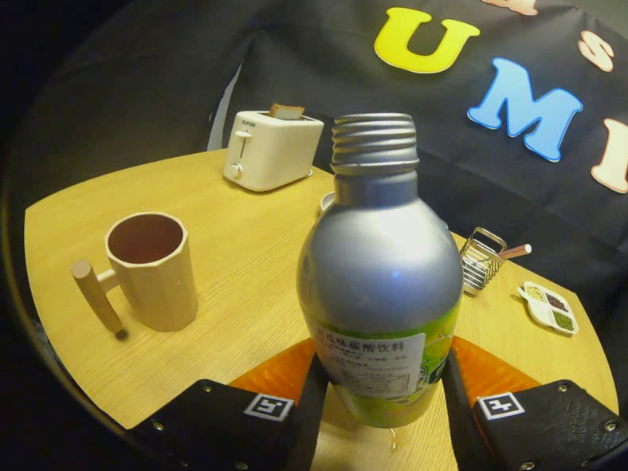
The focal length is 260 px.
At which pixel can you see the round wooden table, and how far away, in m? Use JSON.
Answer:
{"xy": [229, 256], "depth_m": 0.362}

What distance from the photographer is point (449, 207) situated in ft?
2.17

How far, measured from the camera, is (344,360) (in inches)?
3.53

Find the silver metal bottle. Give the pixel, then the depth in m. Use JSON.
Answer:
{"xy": [378, 272], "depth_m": 0.072}

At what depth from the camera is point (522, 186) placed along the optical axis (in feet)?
1.74

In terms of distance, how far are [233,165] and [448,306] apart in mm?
508

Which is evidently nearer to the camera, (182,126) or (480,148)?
(480,148)

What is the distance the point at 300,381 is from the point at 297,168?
55.1 cm

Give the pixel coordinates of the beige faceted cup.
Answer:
(147, 267)

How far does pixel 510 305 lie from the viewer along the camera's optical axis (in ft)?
1.16

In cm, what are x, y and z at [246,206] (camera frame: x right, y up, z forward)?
(-13.2, 6.1, 49.0)

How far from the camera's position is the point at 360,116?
7.3 cm

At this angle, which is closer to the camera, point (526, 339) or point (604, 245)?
point (526, 339)

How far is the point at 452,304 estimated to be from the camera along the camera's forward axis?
0.08 m

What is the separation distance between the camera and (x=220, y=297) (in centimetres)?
29.3

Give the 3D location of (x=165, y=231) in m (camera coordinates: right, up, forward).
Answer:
(-0.162, 0.004, 0.246)

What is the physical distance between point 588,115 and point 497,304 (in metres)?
0.70

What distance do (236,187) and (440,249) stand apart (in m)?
0.53

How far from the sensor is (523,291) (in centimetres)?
37.6

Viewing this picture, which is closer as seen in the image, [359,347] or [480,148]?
[359,347]
